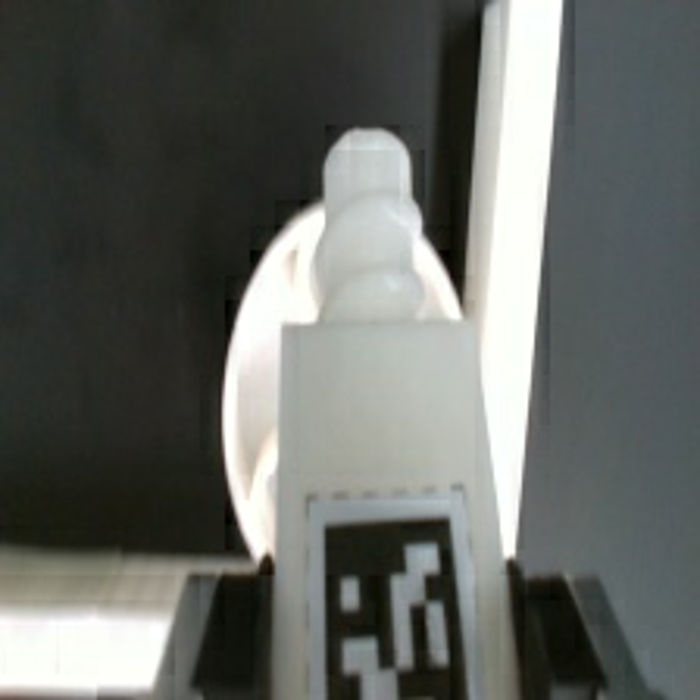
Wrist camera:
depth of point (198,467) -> Somewhere near 0.221m.
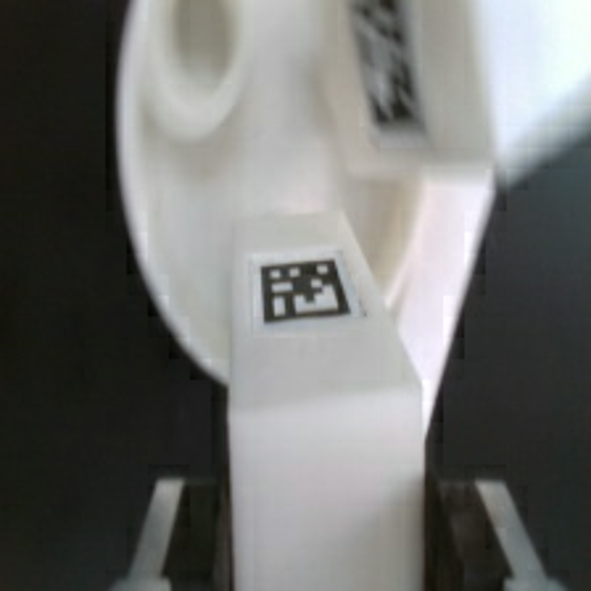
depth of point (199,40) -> Somewhere near 0.146m.
